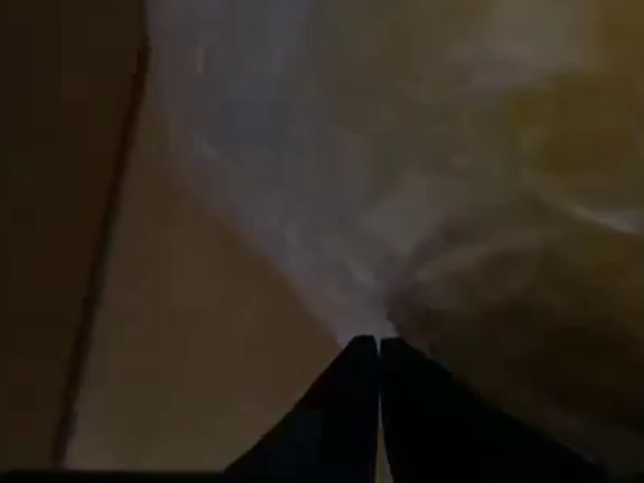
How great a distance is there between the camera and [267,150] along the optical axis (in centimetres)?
15.6

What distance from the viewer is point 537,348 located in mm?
117

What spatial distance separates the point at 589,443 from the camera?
108 mm

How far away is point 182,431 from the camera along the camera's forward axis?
0.14m

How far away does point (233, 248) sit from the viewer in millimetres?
149

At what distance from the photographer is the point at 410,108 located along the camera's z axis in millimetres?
142

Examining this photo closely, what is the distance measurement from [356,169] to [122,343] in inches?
3.26

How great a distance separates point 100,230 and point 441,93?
0.11 metres

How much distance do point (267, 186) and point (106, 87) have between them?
6.2cm

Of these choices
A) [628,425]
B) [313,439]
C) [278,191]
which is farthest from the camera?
[278,191]

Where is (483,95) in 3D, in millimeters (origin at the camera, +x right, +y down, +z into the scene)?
(41, -37, 135)

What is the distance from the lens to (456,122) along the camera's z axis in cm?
13.6

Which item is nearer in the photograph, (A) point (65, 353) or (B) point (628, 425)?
(B) point (628, 425)

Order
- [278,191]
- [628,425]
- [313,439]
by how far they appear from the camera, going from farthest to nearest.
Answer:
[278,191] > [628,425] > [313,439]

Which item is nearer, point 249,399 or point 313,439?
point 313,439

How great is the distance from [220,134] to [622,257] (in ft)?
0.38

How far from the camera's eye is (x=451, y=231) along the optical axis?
130 mm

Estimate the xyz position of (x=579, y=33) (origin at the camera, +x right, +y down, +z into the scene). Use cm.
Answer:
(6.3, -5.1, 13.0)

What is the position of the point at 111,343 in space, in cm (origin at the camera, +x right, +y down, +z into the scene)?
(-6.1, 3.0, 15.1)

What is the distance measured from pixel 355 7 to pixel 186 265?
0.293ft

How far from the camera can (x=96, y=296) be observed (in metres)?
0.16

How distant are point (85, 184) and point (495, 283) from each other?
0.12m
